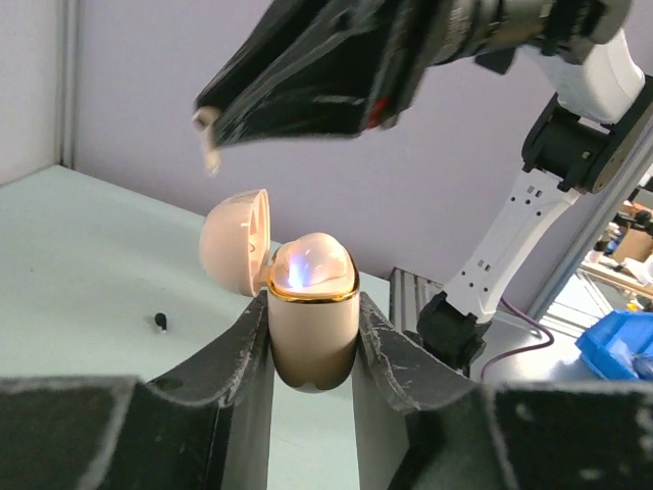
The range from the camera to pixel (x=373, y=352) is 94 mm.
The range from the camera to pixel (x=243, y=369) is 85 mm.
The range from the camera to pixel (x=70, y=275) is 612 mm.
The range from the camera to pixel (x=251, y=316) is 119 mm.
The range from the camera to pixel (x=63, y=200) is 765 mm.
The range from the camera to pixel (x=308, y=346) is 100 mm.
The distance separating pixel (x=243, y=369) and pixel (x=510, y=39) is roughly 255 mm.
